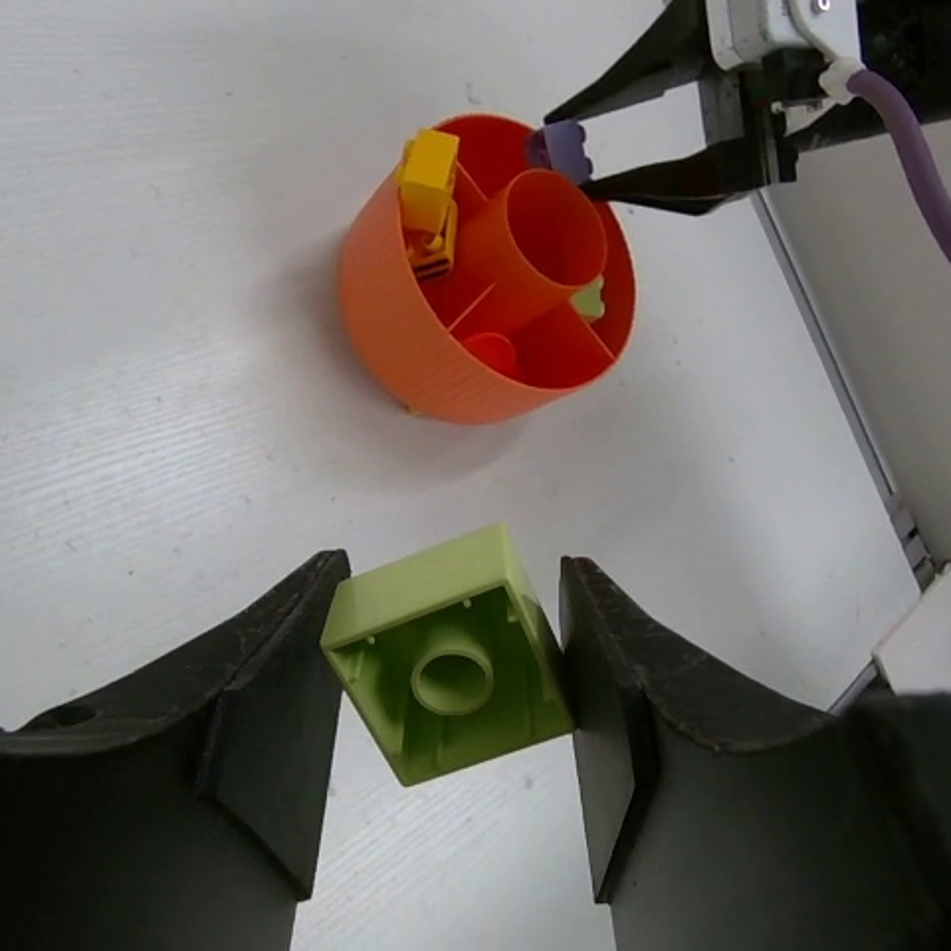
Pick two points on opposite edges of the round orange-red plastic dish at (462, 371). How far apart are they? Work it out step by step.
Actual size ≈ 14.0 cm
Edges: (384, 386), (580, 190)
Size in pixels = √((580 − 384)² + (386 − 190)²) = 277 px
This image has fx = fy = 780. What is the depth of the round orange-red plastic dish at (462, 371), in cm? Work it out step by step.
Depth = focal length × actual size ÷ size in pixels = 780 × 14.0 ÷ 277 = 39.4 cm
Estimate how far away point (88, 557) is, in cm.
33.9
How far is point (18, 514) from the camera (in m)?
0.328
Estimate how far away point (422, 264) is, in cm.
37.7
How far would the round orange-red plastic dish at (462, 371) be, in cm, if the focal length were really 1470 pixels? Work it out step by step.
Depth = focal length × actual size ÷ size in pixels = 1470 × 14.0 ÷ 277 = 74.3 cm
